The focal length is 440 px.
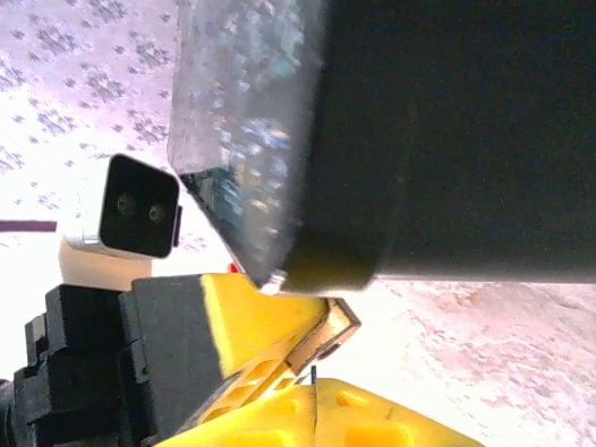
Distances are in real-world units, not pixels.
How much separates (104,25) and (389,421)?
2.423 feet

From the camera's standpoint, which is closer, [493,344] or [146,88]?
[493,344]

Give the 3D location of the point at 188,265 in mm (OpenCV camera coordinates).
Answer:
(-175, 67, 711)

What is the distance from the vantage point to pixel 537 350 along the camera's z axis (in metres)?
0.13

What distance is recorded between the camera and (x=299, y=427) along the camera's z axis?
7.1 cm

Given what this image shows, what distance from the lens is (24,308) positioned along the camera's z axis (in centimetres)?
63.7

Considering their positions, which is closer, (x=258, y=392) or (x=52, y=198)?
(x=258, y=392)

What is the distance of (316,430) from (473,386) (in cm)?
10.3

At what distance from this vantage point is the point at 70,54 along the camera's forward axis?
25.60 inches

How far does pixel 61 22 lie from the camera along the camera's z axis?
2.116 ft

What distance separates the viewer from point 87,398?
14.9 cm

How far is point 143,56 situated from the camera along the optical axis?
683 millimetres

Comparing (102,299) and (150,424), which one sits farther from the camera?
(102,299)

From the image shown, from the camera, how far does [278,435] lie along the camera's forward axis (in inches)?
2.75

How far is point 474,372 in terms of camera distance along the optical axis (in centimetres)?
15.1

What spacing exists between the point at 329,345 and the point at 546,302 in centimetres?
6.8

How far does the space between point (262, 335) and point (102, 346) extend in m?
0.07

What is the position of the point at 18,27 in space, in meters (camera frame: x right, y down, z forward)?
(-0.388, -0.272, 0.627)

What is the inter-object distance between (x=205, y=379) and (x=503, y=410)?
95 millimetres

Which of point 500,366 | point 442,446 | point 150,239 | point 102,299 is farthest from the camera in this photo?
point 150,239

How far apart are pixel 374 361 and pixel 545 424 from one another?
10.0 cm

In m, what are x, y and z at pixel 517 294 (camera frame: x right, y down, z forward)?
(0.068, 0.022, 0.134)

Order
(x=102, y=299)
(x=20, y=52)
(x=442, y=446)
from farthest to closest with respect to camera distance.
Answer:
(x=20, y=52) > (x=102, y=299) > (x=442, y=446)
